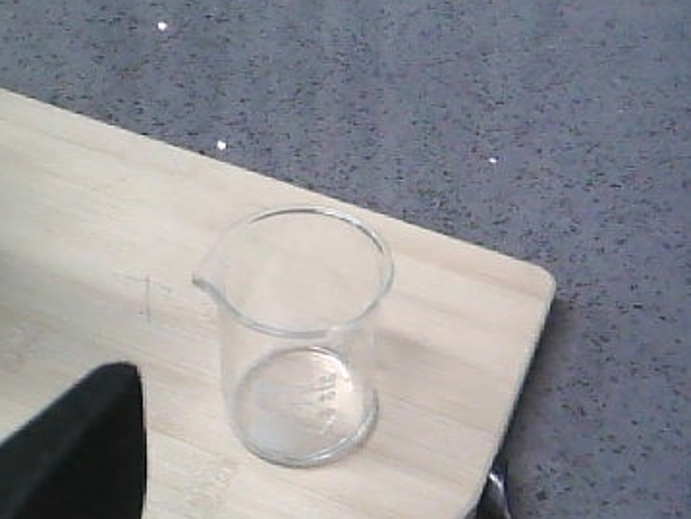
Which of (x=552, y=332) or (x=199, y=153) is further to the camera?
(x=199, y=153)

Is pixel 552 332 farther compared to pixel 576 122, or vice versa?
pixel 576 122

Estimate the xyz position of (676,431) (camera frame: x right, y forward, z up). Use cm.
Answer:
(11.1, 31.7, -5.8)

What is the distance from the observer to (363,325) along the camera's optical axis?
0.247m

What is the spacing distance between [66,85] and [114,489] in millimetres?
364

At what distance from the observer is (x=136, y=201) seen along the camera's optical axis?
0.360 meters

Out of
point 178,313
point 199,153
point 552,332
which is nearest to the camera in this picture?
point 178,313

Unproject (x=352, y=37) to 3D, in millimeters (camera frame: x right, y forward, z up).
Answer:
(3, 487, 116)

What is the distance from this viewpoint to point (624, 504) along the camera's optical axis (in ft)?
0.973

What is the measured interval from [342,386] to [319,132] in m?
0.188

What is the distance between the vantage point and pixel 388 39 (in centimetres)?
48.7

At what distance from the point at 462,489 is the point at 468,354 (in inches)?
1.95

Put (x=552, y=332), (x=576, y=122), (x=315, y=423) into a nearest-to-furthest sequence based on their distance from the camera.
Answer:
(x=315, y=423), (x=552, y=332), (x=576, y=122)

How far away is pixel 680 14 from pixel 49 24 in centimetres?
34.3

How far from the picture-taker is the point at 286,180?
0.401 meters

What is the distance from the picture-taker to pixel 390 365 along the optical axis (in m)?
0.309

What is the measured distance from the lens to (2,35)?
0.467m

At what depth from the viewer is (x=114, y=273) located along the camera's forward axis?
0.334 metres

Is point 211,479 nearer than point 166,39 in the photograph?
Yes

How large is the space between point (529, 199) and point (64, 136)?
0.628 feet

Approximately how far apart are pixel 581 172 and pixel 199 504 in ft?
0.747

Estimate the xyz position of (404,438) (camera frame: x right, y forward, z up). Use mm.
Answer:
(18, 289, -53)

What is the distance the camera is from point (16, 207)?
356mm
